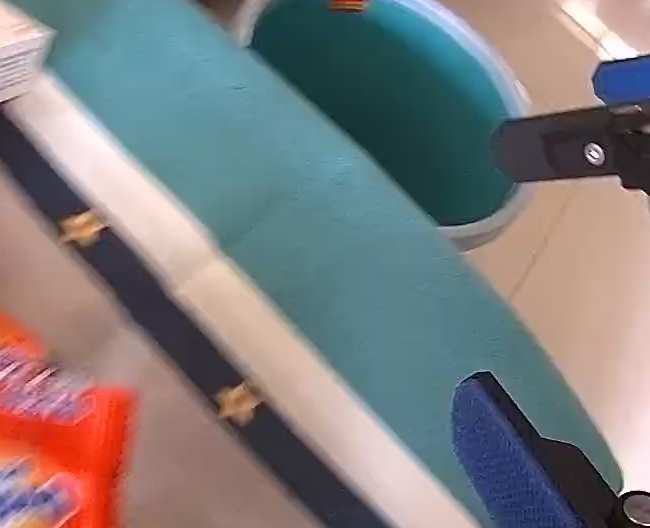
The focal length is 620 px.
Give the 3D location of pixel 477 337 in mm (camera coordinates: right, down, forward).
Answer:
(69, 33, 272)

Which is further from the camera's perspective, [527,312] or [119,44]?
[527,312]

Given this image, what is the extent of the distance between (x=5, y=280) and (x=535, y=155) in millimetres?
188

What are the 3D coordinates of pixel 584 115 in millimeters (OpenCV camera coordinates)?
(71, -37, 152)

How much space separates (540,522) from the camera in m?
0.081

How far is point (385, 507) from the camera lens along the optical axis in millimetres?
225

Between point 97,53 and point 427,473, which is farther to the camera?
point 97,53

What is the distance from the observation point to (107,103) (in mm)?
255

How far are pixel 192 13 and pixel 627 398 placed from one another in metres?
0.954

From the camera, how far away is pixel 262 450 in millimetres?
218

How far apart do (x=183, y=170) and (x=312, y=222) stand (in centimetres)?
6.0

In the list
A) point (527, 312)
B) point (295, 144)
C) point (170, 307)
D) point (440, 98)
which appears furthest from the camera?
point (527, 312)

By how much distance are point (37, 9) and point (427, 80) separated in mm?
339

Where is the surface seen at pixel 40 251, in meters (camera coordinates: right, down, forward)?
(-0.108, -0.004, 0.217)

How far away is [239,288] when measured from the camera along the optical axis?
24.1 centimetres

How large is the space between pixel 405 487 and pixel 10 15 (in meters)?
0.255

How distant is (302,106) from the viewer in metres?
0.292

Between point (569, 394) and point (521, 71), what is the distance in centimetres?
109.2

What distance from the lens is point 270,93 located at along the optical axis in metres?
0.288

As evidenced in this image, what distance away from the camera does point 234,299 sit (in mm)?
238

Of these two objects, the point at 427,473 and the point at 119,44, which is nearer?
the point at 427,473

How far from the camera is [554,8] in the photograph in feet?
4.668

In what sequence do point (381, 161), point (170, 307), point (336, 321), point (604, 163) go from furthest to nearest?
point (381, 161) > point (336, 321) > point (170, 307) > point (604, 163)
